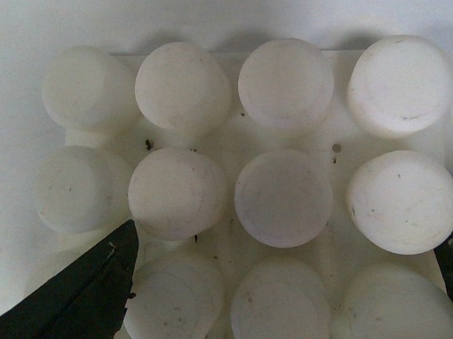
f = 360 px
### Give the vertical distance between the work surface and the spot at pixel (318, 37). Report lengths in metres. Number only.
0.00

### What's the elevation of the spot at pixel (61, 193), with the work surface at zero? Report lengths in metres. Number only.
0.03

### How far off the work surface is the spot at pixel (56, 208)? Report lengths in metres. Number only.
0.03

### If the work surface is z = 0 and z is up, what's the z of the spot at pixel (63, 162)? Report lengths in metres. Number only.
0.03

